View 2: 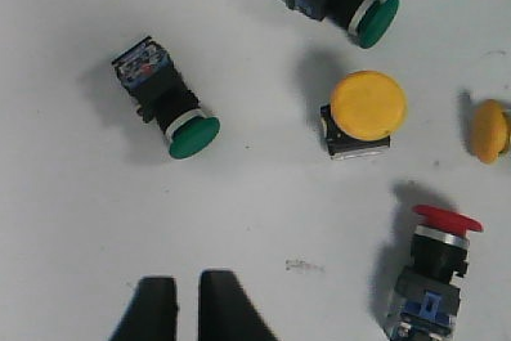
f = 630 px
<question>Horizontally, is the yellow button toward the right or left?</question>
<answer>Right</answer>
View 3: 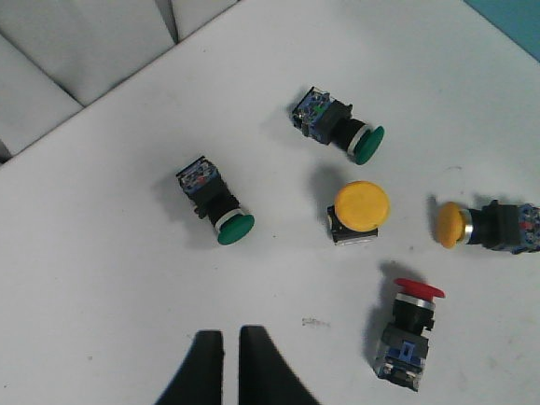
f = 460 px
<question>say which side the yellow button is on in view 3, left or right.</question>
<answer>Right</answer>
